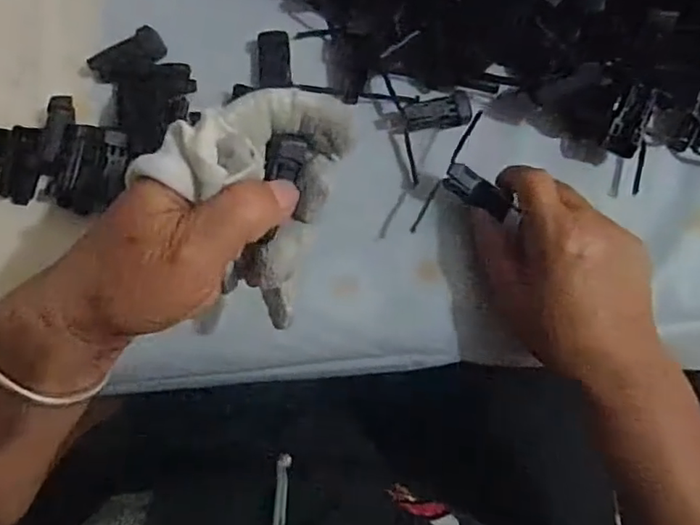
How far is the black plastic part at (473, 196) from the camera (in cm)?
34.1
